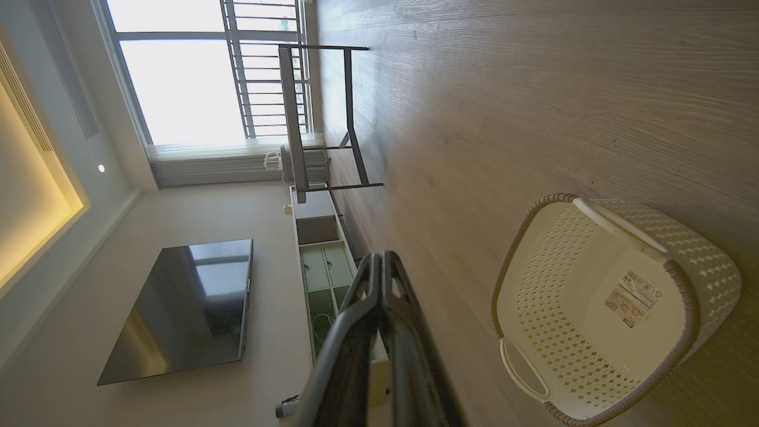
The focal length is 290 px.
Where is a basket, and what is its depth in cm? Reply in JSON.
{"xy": [618, 291], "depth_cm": 43.6}
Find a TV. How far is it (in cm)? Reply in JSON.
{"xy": [182, 331], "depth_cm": 172.0}
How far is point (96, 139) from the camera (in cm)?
275.3
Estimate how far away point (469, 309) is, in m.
0.895
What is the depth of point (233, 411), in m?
1.463
